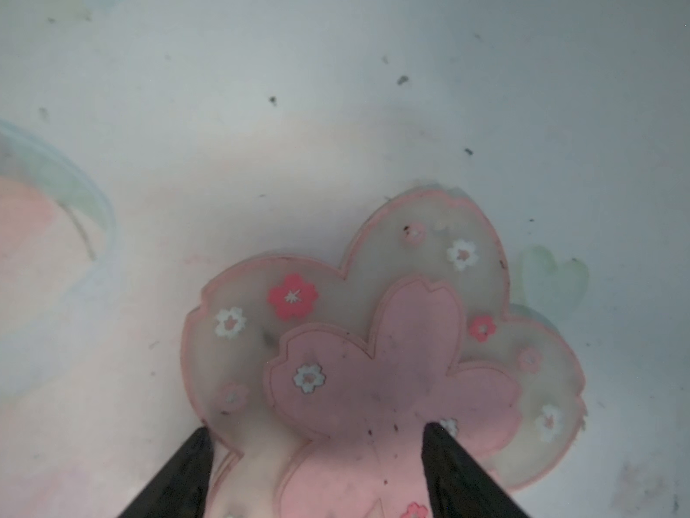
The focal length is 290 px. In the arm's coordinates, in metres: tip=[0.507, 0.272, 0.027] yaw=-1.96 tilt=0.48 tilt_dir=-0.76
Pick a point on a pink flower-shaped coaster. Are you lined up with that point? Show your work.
Pink flower-shaped coaster: pixel (326, 357)
Going straight down, the gripper lands at: (309, 426)
Error right in the picture ≈ 0.006 m
Error up in the picture ≈ 0.023 m
Picture right, in the arm's axes = (cos(yaw), sin(yaw)) = (cos(-1.96), sin(-1.96)) = (-0.379, -0.925)
Picture up, in the arm's axes = (-sin(yaw), cos(yaw)) = (0.925, -0.379)
Move = error right × picture right + error up × picture up = 0.006 × (-0.379, -0.925) + 0.023 × (0.925, -0.379) = (0.019, -0.014) m
Target = tip + move = (0.507, 0.272) + (0.019, -0.014) = (0.526, 0.258) m
Length of the move = √(0.019² + (-0.014)²) = 0.024 m
Lined up (within 0.02 m)? 0.024 ≥ 0.02, so no
